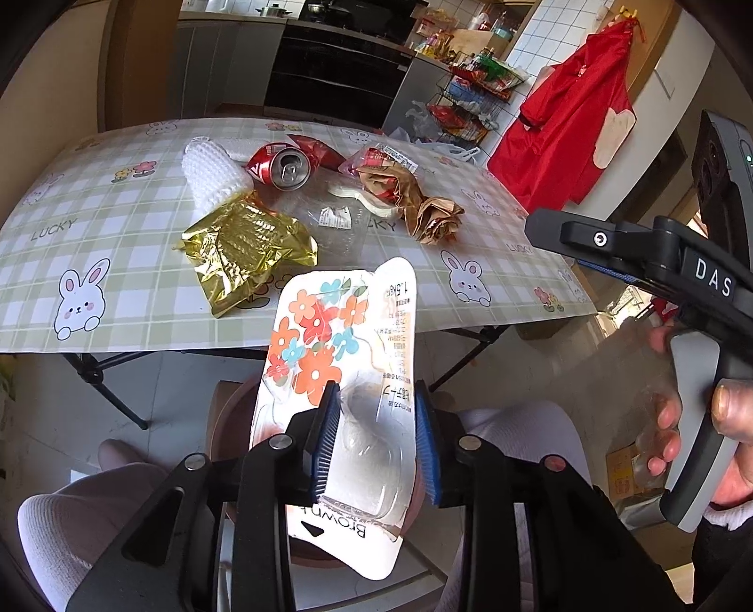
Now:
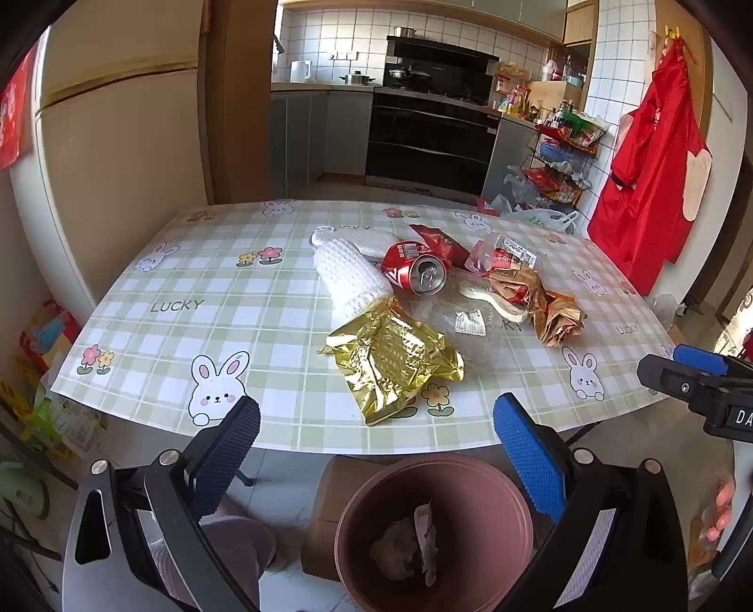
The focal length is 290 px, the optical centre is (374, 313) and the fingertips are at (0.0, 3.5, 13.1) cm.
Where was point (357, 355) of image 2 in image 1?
[206, 244]
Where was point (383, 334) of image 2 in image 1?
[235, 222]
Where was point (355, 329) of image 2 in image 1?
[209, 222]
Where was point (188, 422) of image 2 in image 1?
[53, 338]
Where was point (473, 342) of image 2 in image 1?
[336, 235]
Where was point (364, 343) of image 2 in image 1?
[213, 230]
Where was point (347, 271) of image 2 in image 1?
[209, 169]
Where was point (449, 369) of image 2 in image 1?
[303, 254]
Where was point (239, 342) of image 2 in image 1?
[103, 251]
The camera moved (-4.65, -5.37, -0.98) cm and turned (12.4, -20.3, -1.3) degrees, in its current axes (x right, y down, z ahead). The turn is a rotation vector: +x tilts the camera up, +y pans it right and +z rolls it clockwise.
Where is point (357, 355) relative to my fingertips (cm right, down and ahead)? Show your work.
Match in image 1: (206, 244)
Lens distortion: too large to triangulate
Depth by eye ≈ 29.1 cm
Right of the camera = (x - centre x) * depth / focal length = (357 - 374) * 29.1 / 290 = -1.7 cm
Down from the camera = (y - centre y) * depth / focal length = (355 - 313) * 29.1 / 290 = 4.2 cm
Offset = (right, down, depth) - fingertips = (-1.7, 4.2, 29.1) - (0.0, 3.5, 13.1) = (-1.7, 0.7, 16.0) cm
If I closed now, would that point be between the fingertips? no
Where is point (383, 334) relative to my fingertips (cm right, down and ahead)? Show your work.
Match in image 1: (235, 222)
Lens distortion: too large to triangulate
Depth by eye ≈ 30.5 cm
Right of the camera = (x - centre x) * depth / focal length = (383 - 374) * 30.5 / 290 = 0.9 cm
Down from the camera = (y - centre y) * depth / focal length = (334 - 313) * 30.5 / 290 = 2.2 cm
Offset = (right, down, depth) - fingertips = (0.9, 2.2, 30.5) - (0.0, 3.5, 13.1) = (0.9, -1.3, 17.4) cm
If I closed now, would that point be between the fingertips? no
